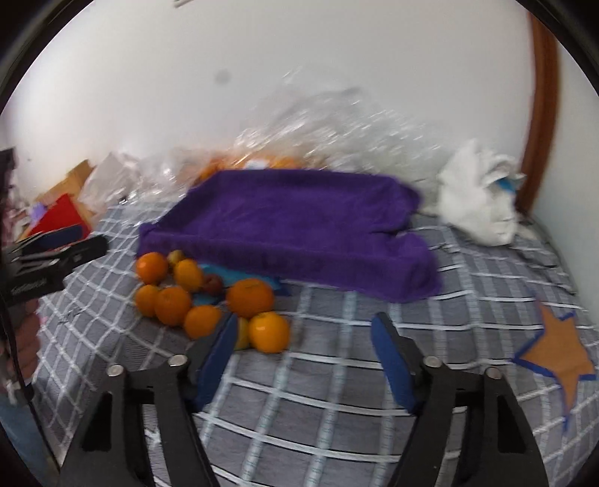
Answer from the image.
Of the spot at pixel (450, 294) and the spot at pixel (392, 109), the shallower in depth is the spot at pixel (450, 294).
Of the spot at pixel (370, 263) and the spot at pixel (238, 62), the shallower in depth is the spot at pixel (370, 263).
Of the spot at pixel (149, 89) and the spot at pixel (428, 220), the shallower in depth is the spot at pixel (428, 220).
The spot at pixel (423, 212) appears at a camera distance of 13 inches.
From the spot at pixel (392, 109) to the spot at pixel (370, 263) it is 15 inches.
